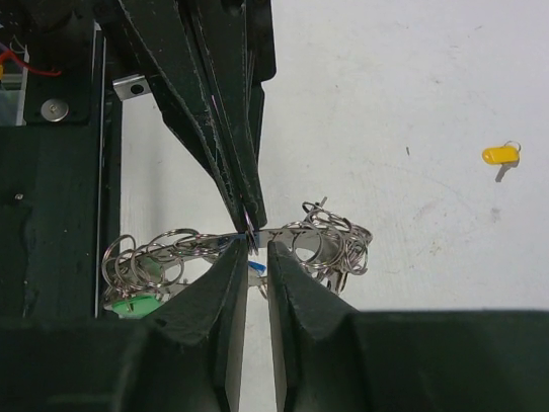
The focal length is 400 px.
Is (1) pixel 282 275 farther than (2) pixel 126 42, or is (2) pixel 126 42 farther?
(2) pixel 126 42

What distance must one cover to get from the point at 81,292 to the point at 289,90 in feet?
1.103

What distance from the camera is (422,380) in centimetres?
3.1

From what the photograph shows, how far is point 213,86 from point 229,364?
97 millimetres

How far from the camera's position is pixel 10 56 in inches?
17.32

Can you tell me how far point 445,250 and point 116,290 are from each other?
1.279ft

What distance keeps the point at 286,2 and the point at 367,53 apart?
0.136m

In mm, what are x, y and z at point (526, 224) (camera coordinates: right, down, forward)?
(307, 22, 491)

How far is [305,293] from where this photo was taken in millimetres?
94

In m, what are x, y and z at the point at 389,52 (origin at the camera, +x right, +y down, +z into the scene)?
(0.160, -0.214, 0.553)

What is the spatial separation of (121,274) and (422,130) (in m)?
0.445

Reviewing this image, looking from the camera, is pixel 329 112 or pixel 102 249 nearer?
pixel 102 249

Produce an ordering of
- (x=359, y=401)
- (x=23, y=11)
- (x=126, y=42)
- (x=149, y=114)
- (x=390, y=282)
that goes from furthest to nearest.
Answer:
(x=149, y=114) > (x=390, y=282) > (x=23, y=11) > (x=126, y=42) > (x=359, y=401)

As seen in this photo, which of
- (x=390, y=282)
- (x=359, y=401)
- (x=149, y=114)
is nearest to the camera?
(x=359, y=401)

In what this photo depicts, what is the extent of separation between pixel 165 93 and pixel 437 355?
16.9 cm

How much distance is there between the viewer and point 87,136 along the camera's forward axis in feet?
1.470

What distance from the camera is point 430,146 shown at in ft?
1.671

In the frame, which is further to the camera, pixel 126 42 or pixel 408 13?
pixel 408 13

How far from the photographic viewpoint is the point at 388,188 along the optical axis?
481 mm

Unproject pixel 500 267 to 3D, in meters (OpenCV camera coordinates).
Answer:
(0.263, 0.072, 0.467)

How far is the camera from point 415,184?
488 mm

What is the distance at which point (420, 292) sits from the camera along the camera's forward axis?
0.444 metres

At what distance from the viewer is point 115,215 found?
0.428 meters
